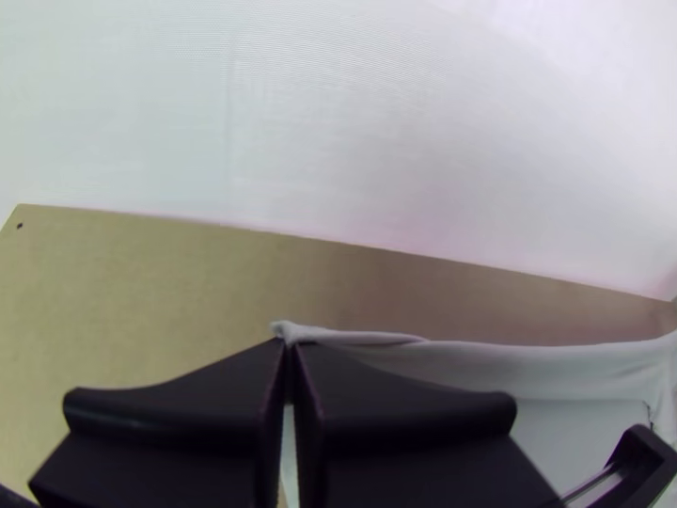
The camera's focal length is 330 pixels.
Query: Which has the larger depth value, the spot at (373, 50) or the spot at (384, 304)?
Result: the spot at (384, 304)
Query: Depth to the spot at (120, 201), please. Measure in mm.
Result: 214 millimetres
Query: Which is closer to where the photo was taken from, the spot at (387, 136) or the spot at (141, 17)?
Result: the spot at (141, 17)
Query: The spot at (337, 30) is how far from the camera, in mm?
Result: 146 millimetres
Query: Looking at this photo, what's the depth of the spot at (502, 244), in mm?
Result: 294 millimetres
Query: Work out how far the spot at (387, 136) is from the spot at (337, 30). Measure in mm.
Result: 78 millimetres
